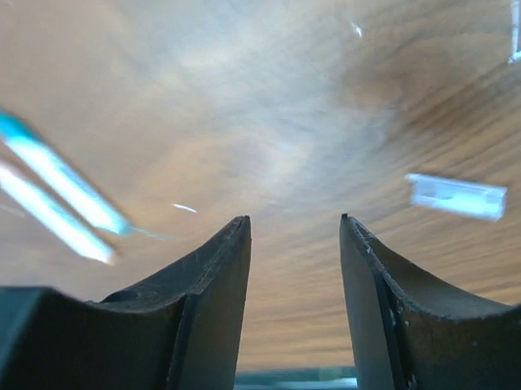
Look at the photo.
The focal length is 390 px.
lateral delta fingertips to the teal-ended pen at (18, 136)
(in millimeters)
Left: 226 mm.
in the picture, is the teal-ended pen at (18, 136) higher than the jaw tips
Yes.
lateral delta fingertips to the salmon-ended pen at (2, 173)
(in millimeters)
Left: 267 mm.
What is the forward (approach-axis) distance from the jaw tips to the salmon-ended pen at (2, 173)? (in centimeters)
14.2 cm.
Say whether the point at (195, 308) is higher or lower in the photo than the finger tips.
Lower.
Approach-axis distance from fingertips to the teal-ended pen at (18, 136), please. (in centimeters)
14.1 cm.
